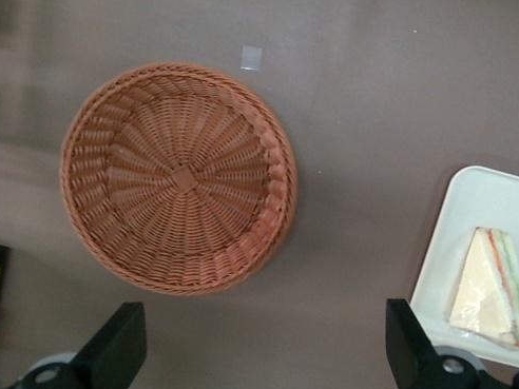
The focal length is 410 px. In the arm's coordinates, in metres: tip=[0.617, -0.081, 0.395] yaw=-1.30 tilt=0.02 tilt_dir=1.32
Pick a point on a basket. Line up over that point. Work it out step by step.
Basket: at (178, 171)
Where the gripper would land: (285, 156)
Gap right in the picture ≈ -0.144 m
Gap up in the picture ≈ -0.025 m
Picture right, in the arm's axes = (cos(yaw), sin(yaw)) = (cos(-1.30), sin(-1.30)) = (0.267, -0.964)
Picture up, in the arm's axes = (-sin(yaw), cos(yaw)) = (0.964, 0.267)
Move = gap right × picture right + gap up × picture up = -0.144 × (0.267, -0.964) + (-0.025) × (0.964, 0.267) = (-0.063, 0.132) m
Goal = tip + move = (0.617, -0.081) + (-0.063, 0.132) = (0.554, 0.051) m
Length of the move = √((-0.063)² + 0.132²) = 0.146 m
Lined up to begin with (within 0.02 m)? 0.146 ≥ 0.02, so no
